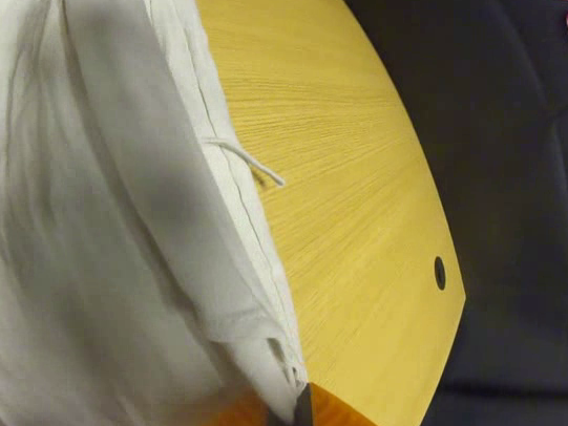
The distance from the camera to the surface at x=316, y=93 comes out to 0.325 m.
From the viewpoint of this photo, the table at x=337, y=172 is 0.310 m away.
The surface at x=422, y=13 sits 0.426 m from the camera.
The surface at x=448, y=222 is at a depth of 0.585 m.
Relative to the camera, the surface at x=444, y=143 sits at a depth of 0.521 m.
